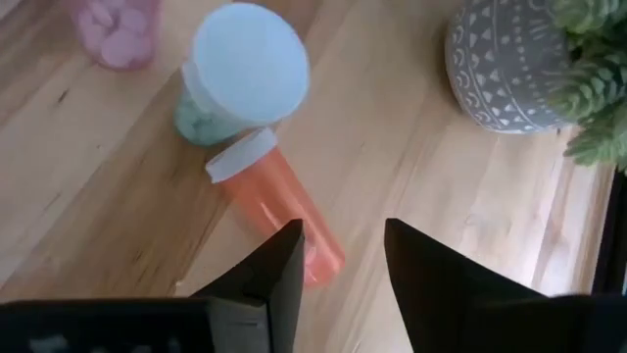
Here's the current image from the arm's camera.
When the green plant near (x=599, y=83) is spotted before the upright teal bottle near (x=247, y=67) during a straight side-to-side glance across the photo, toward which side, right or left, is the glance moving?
Left.
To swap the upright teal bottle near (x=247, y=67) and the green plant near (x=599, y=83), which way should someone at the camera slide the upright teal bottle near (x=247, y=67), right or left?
Right.
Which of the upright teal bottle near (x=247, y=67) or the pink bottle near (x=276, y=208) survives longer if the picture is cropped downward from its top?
The pink bottle.
